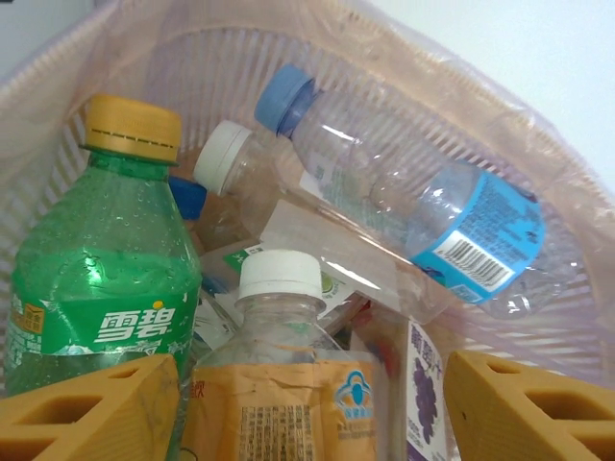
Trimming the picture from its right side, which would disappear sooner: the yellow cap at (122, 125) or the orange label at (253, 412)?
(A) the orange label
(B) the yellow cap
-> A
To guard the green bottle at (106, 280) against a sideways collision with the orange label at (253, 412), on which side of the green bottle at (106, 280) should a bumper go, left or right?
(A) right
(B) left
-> A
